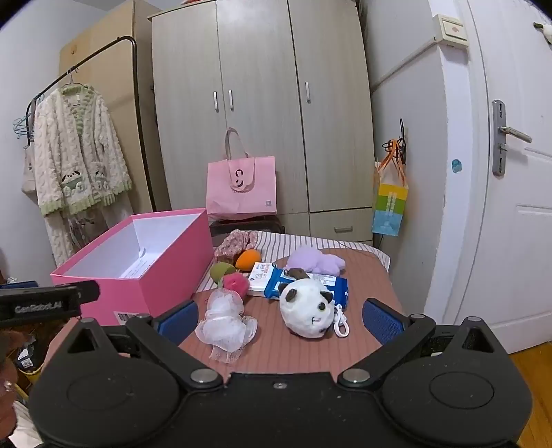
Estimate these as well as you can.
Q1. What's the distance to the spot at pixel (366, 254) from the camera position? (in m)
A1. 0.532 metres

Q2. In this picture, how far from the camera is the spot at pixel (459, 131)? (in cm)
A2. 50.4 centimetres

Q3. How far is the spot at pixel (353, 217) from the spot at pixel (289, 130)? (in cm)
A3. 54.2 centimetres

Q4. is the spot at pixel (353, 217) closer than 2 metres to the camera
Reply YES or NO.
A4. YES

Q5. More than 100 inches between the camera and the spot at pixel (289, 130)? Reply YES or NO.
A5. NO

